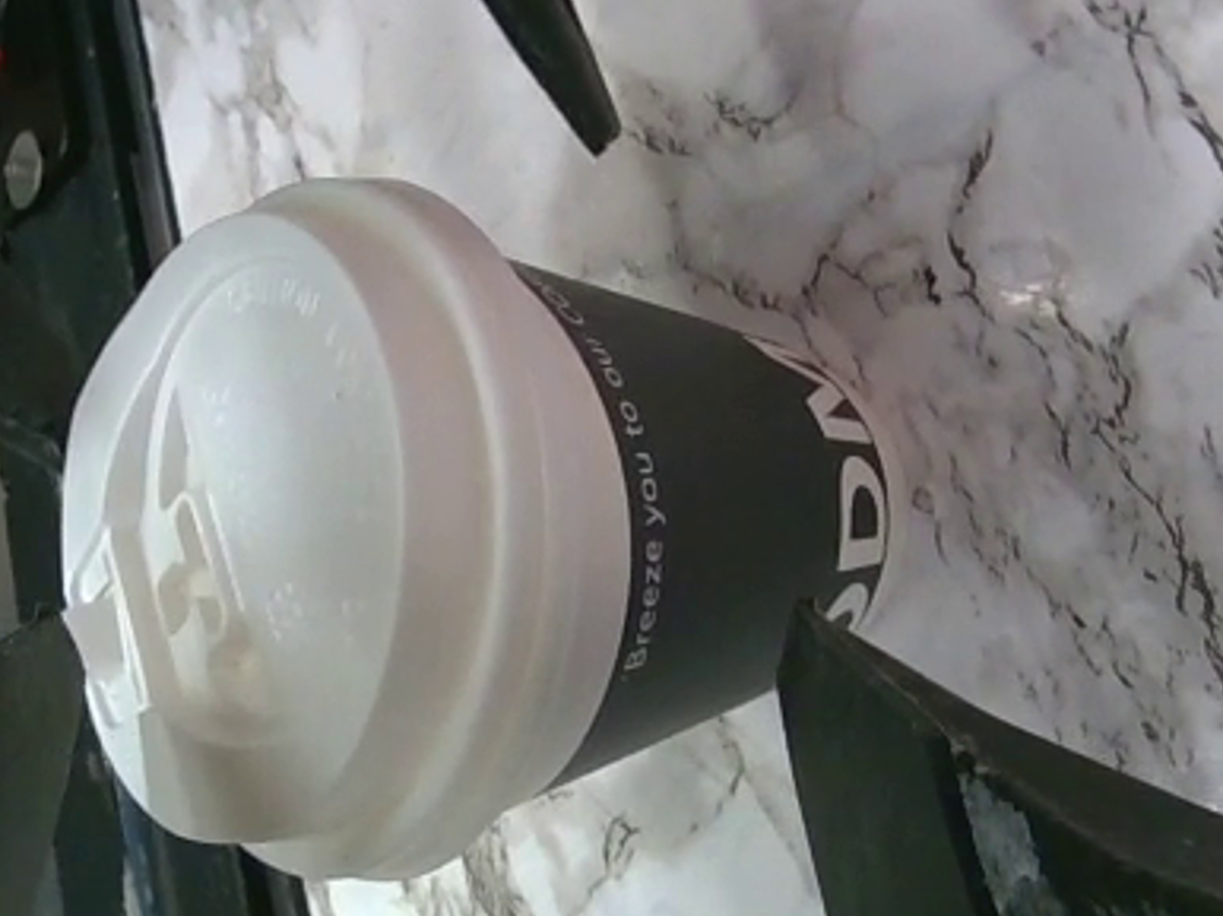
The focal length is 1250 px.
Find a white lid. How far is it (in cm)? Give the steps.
Position in the image: (346, 616)
Edges: (345, 185), (345, 873)
Span in the image = 873 - 185 = 688 px
Physical span ~ 8.0 cm
Depth = focal length * physical span / span in the image = 1250 * 8.0 / 688 = 14.5 cm
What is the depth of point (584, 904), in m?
0.277
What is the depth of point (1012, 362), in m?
0.206
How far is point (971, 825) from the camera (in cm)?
9.3
